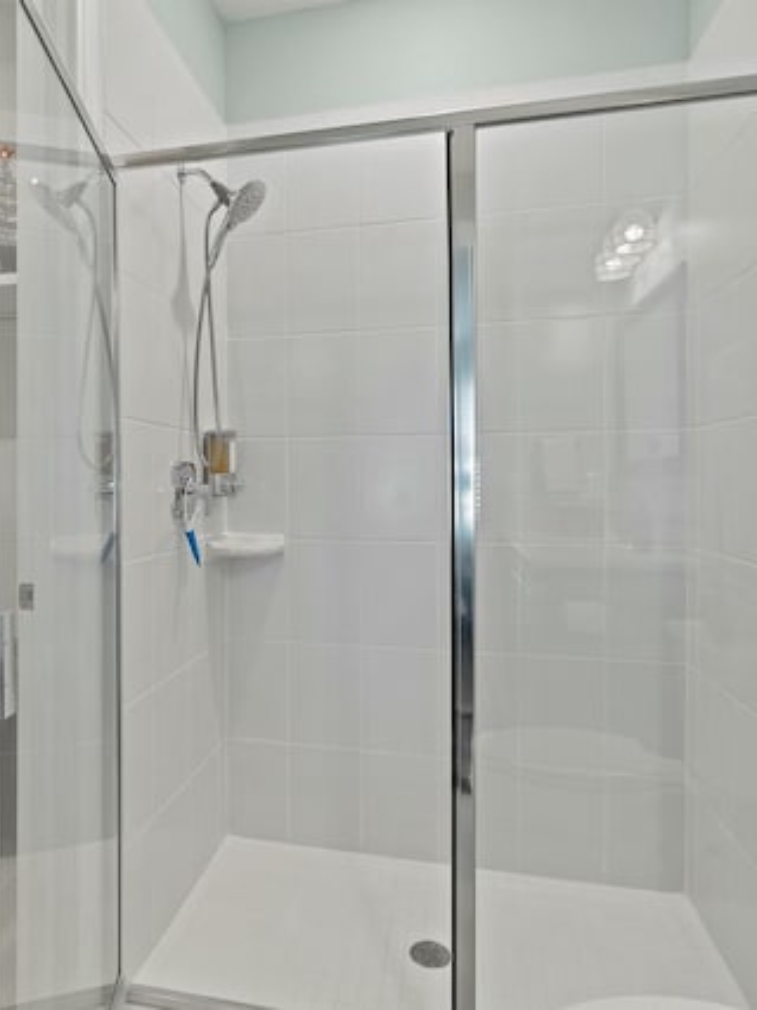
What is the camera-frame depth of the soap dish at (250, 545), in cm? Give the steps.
Edges: (204, 545), (285, 545)
True size parallel to the image plane: about 21.8 cm
Size in pixels = 285 - 204 = 81 px
Focal length: about 740 px
Distance = focal length * true size / size in pixels = 740 * 21.8 / 81 = 199.2 cm
